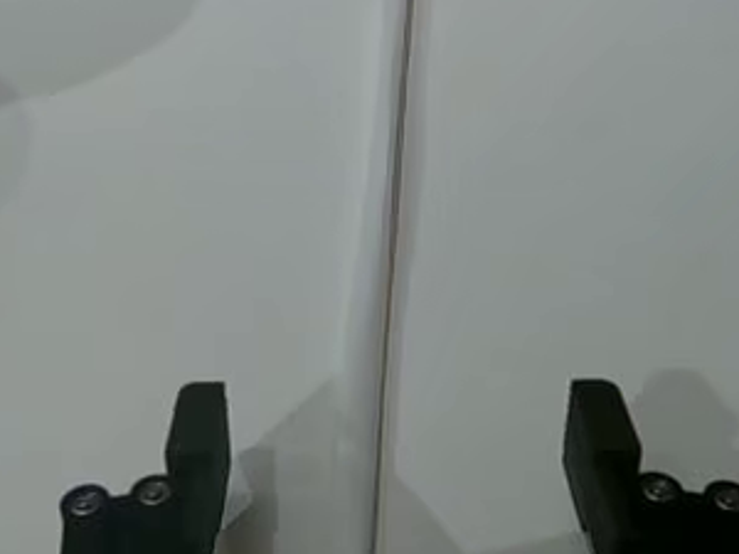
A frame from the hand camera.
### Which would the camera see as farther away: the surface at (442, 33) or the surface at (23, 360)?
surface at (442, 33)

### When you look at this photo, can you tell me which of the two, the surface at (456, 537) or the surface at (62, 148), is positioned farther away from the camera that took it?
surface at (62, 148)

### depth from camera for the surface at (587, 178)
I need it in millimeters. Leave out the unit.
245

